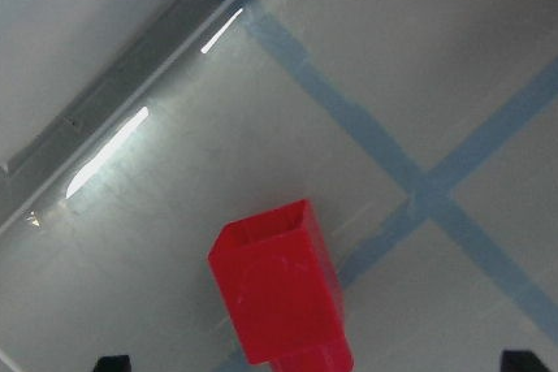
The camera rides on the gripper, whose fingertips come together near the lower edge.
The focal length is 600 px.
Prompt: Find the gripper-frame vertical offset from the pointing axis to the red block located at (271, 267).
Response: Up 22mm.

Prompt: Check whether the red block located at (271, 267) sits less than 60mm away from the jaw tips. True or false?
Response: True.

